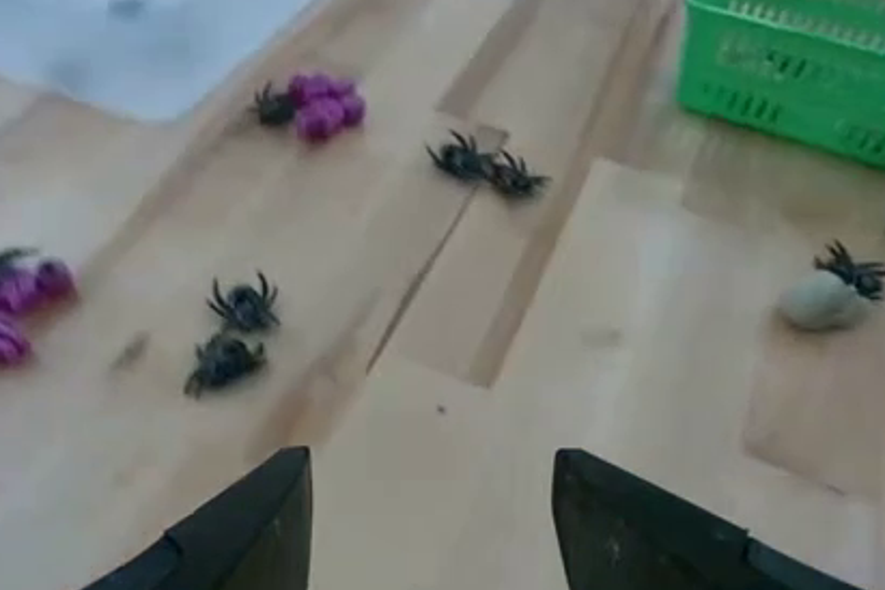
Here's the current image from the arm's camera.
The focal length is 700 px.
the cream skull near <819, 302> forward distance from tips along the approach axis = 0.160 meters.
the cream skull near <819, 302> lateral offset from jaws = Right: 0.160 meters.
